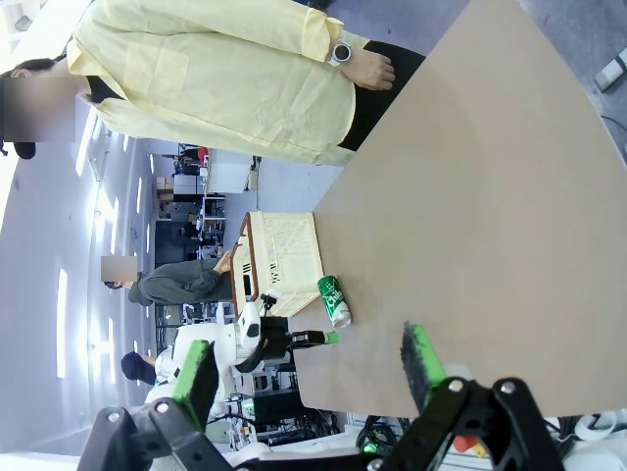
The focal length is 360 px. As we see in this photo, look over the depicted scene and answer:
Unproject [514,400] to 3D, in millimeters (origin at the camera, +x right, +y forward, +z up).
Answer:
(58, 82, -43)

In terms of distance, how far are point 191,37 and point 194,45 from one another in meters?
0.017

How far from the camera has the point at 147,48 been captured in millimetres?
561

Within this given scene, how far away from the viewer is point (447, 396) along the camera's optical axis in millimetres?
89

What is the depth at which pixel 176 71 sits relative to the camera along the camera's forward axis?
60.2 centimetres

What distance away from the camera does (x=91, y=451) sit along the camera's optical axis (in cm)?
7.4

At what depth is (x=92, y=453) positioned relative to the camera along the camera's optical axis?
73 millimetres

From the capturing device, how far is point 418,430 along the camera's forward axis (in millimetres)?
81

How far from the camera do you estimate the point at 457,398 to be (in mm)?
89

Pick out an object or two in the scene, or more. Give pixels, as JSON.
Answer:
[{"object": "can", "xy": [334, 301]}, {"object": "basket", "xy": [285, 249]}]

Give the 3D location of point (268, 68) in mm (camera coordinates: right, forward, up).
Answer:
(-77, 647, 353)

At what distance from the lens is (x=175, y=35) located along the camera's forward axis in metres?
0.566

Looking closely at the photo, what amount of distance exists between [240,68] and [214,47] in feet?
0.223
